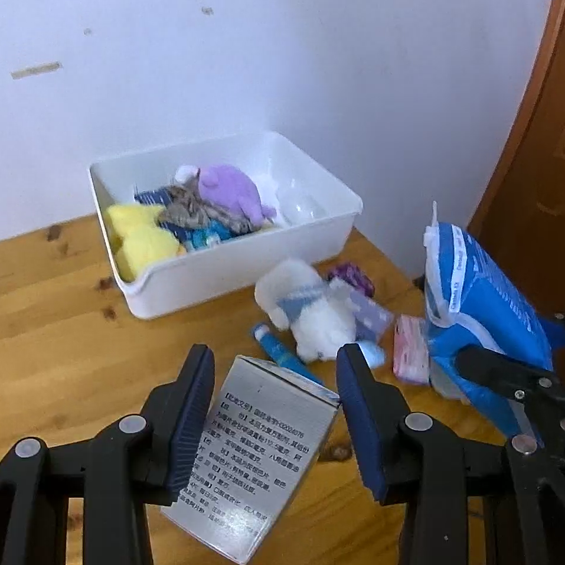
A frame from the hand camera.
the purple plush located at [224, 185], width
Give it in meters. Around 0.052 meters, I'd say.
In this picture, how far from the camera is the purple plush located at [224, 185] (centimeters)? The depth is 45.4 centimeters.
